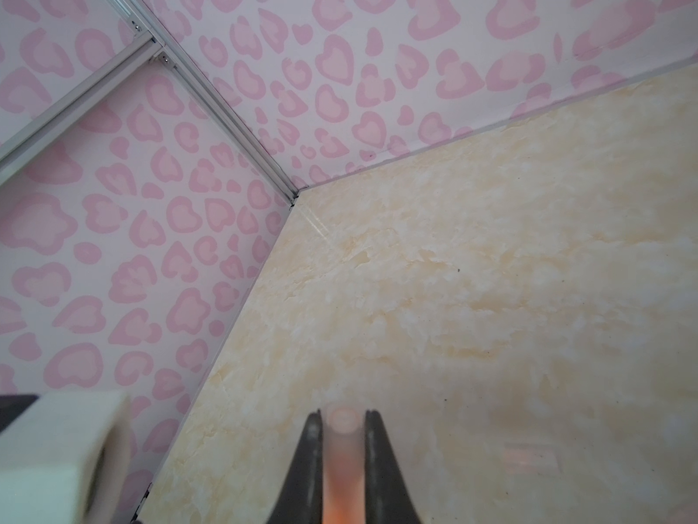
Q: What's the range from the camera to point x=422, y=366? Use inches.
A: The camera is 12.7 inches from point x=422, y=366.
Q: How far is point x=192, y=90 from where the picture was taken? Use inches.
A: Close to 24.2 inches.
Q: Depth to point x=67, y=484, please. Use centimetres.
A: About 5.8 centimetres from the camera.
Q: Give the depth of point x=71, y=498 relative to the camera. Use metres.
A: 0.059 metres from the camera.
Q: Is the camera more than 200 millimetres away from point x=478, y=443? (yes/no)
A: yes
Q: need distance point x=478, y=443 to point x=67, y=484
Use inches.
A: Straight line: 11.1 inches.
